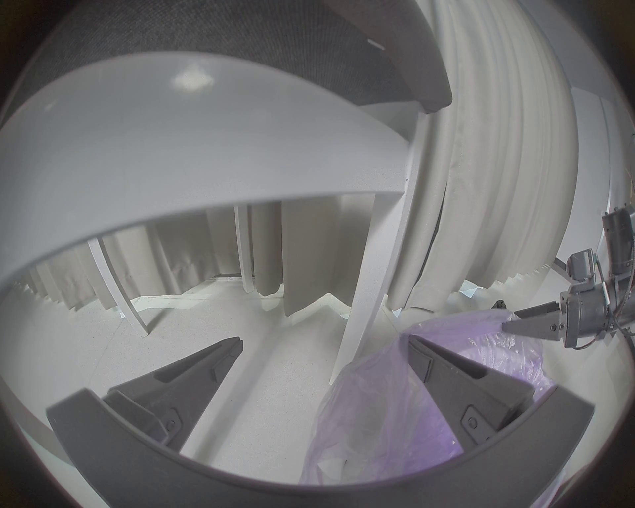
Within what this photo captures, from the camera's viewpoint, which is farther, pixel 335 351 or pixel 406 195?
pixel 335 351

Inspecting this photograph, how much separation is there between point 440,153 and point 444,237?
195mm

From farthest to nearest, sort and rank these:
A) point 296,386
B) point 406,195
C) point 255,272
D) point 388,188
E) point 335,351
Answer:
point 255,272, point 335,351, point 296,386, point 406,195, point 388,188

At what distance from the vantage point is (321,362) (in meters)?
0.336

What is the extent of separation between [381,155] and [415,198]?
1.114 ft

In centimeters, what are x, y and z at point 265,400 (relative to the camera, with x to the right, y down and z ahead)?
(-9.5, 27.1, 25.4)

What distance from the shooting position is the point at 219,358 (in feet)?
0.222

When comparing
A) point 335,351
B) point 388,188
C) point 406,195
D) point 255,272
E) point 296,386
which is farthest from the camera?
point 255,272

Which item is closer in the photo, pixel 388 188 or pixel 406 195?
pixel 388 188

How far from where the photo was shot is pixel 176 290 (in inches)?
16.16

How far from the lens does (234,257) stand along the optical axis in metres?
0.506

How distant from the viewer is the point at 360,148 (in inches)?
2.51

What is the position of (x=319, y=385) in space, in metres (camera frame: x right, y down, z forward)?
(0.006, 0.259, 0.291)

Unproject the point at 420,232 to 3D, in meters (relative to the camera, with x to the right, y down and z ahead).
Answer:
(0.234, -0.050, 0.349)

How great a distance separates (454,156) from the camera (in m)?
0.271

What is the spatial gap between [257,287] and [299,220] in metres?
0.250

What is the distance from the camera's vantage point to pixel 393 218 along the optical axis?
0.420 feet

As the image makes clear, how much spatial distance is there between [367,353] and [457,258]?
1.071ft

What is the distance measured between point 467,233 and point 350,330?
1.226 feet

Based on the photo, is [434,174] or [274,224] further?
[274,224]

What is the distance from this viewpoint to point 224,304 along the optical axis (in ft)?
1.496

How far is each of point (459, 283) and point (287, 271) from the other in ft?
2.021

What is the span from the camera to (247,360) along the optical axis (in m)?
0.322
